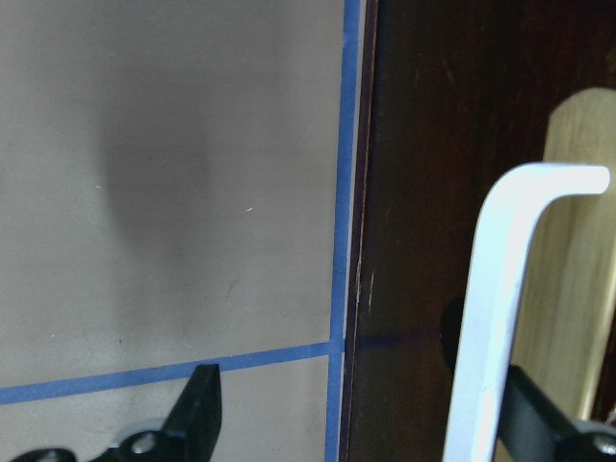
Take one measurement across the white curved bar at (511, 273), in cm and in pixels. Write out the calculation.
Actual size: about 8.3 cm
Endpoints: (447, 425), (558, 164)
Size in the image = sqrt((558 - 447)^2 + (425 - 164)^2) = 284 px
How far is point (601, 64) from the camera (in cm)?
13.2
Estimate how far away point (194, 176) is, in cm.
25.0
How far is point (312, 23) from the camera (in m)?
0.250
